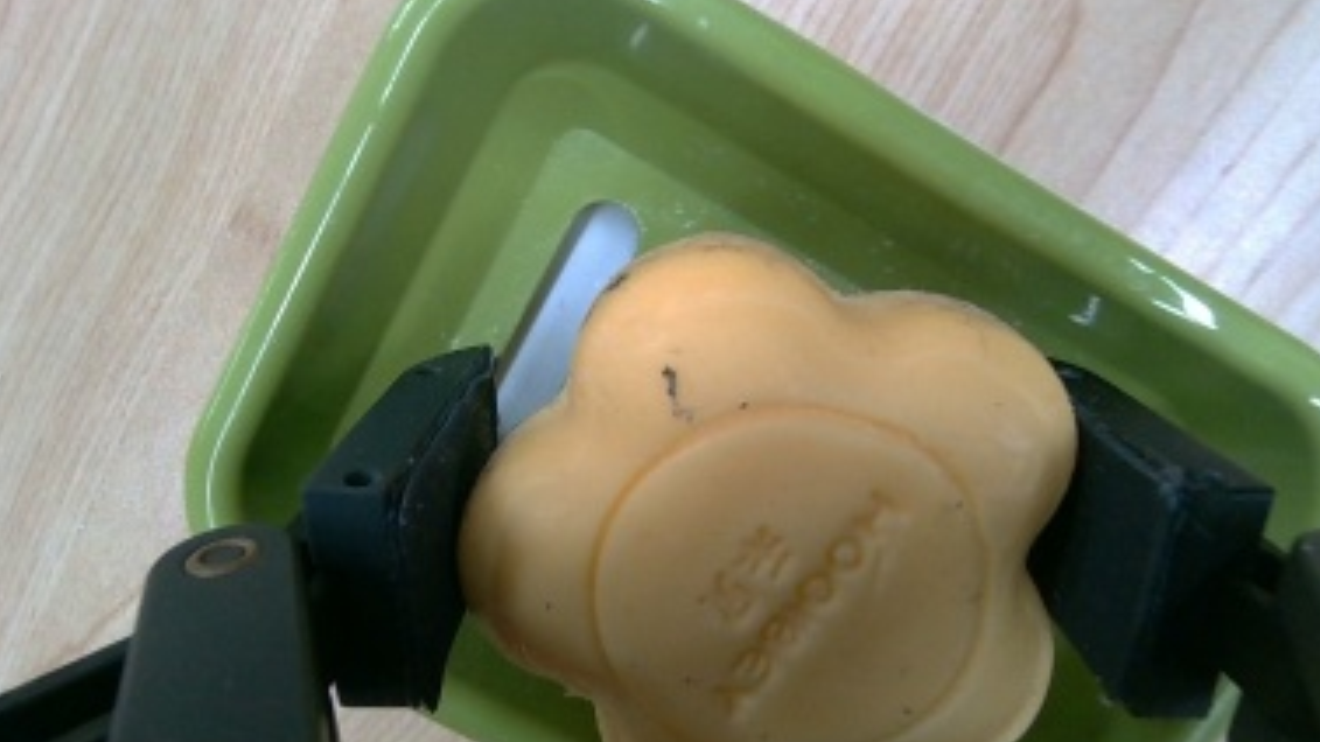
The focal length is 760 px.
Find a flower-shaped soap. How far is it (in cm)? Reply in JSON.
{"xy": [758, 519], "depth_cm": 6.2}
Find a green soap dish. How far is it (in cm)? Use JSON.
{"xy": [572, 89], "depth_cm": 10.3}
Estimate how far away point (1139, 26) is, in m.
0.115
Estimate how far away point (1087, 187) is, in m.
0.119
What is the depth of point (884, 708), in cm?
6.8
